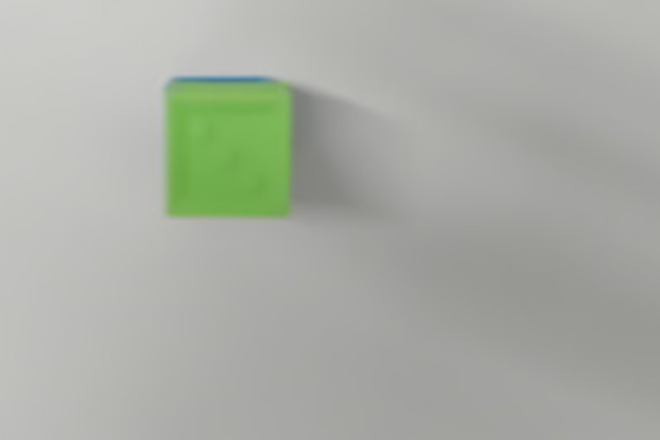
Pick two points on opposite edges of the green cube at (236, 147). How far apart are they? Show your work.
Actual size: about 5.2 cm
Edges: (167, 147), (290, 147)
Apparent size = 290 - 167 = 123 px
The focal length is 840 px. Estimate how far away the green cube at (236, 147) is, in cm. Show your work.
Distance from the camera = focal length * actual size / apparent size = 840 * 5.2 / 123 = 35.5 cm
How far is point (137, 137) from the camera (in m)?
0.46
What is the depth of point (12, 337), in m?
0.49
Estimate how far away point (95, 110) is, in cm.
45.8
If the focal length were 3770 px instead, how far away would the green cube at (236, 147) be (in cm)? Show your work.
Distance from the camera = focal length * actual size / apparent size = 3770 * 5.2 / 123 = 159.4 cm
